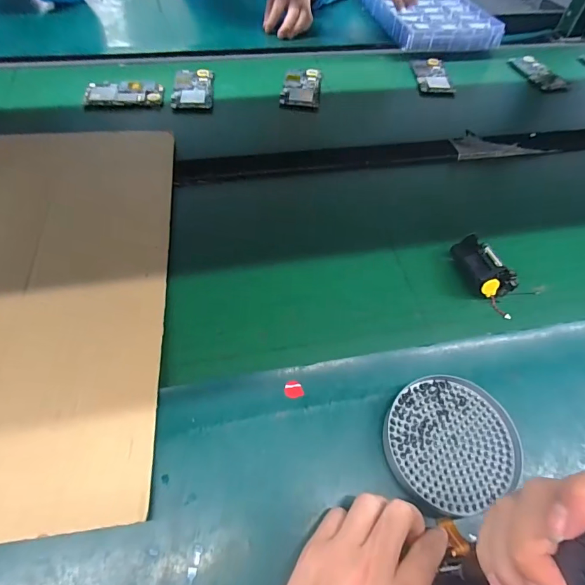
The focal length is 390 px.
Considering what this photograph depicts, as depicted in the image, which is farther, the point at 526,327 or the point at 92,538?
the point at 526,327

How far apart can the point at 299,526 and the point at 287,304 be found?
0.227 meters

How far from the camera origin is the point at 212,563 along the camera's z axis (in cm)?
29.8

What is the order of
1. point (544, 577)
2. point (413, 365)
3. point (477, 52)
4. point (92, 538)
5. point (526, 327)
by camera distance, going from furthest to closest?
point (477, 52)
point (526, 327)
point (413, 365)
point (92, 538)
point (544, 577)

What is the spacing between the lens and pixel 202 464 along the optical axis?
33.4 centimetres

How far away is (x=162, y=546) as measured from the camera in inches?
11.84

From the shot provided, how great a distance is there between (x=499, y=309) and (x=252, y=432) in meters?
0.308

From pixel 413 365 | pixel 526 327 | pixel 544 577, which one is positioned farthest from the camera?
pixel 526 327

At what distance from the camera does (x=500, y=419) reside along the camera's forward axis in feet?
1.162

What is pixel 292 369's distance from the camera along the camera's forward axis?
38.0cm

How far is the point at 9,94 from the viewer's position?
616 mm

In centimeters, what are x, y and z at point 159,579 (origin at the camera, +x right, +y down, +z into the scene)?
(-9.9, 21.4, 29.0)

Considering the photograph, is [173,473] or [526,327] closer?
[173,473]

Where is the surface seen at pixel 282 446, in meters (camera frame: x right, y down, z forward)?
(-0.009, 0.138, 0.347)

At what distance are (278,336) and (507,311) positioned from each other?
0.264 m

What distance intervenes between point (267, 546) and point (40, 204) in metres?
0.451

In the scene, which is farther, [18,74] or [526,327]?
[18,74]

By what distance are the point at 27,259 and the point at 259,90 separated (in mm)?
472

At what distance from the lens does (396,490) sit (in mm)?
331

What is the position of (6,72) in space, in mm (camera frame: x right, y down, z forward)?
(-489, -377, 665)

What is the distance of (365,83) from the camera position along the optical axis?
71.4 centimetres

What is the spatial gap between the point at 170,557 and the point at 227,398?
128 mm

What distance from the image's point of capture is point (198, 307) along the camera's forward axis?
1.420 ft
